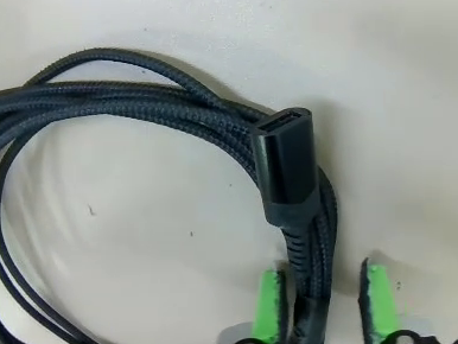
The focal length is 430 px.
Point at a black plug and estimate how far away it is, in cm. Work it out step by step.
Location: (281, 138)
Edges: (256, 173), (317, 166)
Size in pixels = √((317 - 256)² + (173 - 166)²) = 61 px
Physical size ≈ 1.8 cm
Depth = focal length · physical size / size in pixels = 430 · 1.8 / 61 = 12.7 cm
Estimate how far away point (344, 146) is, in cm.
14.0
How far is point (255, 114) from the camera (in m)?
0.14
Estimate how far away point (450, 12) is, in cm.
11.4
